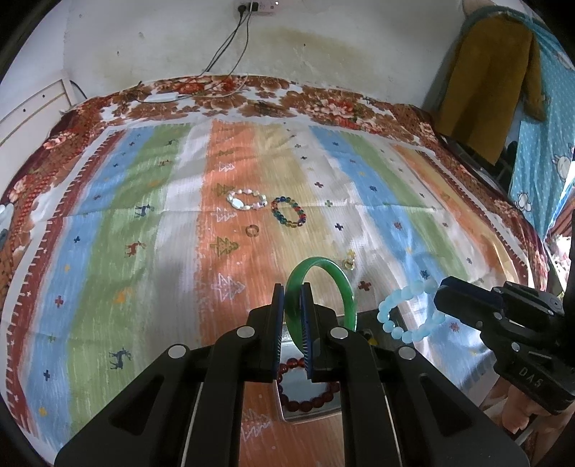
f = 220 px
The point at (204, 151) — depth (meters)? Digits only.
0.459
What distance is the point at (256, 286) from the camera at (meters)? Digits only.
0.273
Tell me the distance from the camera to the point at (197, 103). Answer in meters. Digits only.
0.652
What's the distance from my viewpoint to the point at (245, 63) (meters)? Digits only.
0.743
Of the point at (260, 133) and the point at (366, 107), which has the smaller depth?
point at (260, 133)
